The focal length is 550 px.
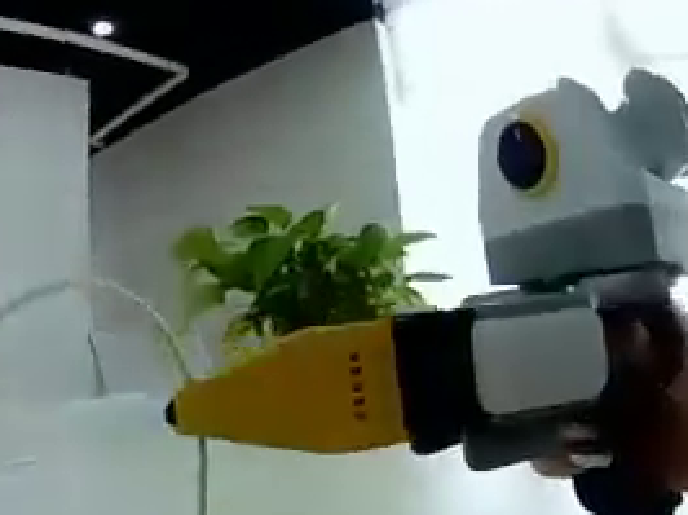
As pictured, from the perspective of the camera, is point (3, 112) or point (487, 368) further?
point (3, 112)

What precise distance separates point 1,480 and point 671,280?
498 millimetres

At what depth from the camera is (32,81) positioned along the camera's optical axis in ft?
8.765

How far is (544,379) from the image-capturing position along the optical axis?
0.368 feet

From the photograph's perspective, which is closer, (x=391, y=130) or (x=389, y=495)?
(x=389, y=495)

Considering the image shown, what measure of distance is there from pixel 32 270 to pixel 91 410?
2.020 m

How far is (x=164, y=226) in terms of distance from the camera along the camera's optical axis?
347.8 centimetres

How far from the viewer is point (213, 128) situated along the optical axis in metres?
3.320

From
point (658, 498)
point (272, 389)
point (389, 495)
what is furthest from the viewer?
point (389, 495)

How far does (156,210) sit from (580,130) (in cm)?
364.9

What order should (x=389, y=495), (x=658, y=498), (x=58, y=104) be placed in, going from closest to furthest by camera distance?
(x=658, y=498) < (x=389, y=495) < (x=58, y=104)

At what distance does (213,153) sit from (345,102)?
960 mm

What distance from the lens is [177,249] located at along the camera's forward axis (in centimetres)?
92.1

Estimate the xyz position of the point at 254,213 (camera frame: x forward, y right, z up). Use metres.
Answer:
(0.984, -0.158, 0.081)

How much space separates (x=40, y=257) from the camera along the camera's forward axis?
100.53 inches

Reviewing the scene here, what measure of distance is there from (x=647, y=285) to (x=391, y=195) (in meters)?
2.490

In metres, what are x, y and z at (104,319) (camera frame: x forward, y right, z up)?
(3.528, -1.657, -0.391)

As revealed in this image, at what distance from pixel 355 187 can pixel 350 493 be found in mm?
2400

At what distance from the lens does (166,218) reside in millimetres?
3474

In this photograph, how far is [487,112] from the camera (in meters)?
2.404

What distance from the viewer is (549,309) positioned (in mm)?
115

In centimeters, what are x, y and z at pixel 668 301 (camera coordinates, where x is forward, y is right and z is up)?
(13.0, 8.9, -0.4)

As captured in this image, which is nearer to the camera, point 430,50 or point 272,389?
point 272,389
